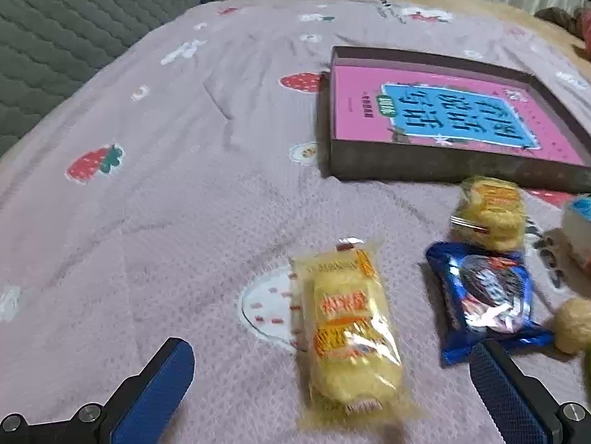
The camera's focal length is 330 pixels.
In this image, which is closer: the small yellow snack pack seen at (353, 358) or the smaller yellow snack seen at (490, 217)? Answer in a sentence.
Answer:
From the camera's viewpoint, the closer of the small yellow snack pack seen at (353, 358) and the smaller yellow snack seen at (490, 217) is the small yellow snack pack.
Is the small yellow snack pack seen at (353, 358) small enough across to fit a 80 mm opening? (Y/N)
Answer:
Y.
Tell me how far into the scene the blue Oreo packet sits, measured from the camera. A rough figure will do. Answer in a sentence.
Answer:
The camera sees the blue Oreo packet at a depth of 172 mm.
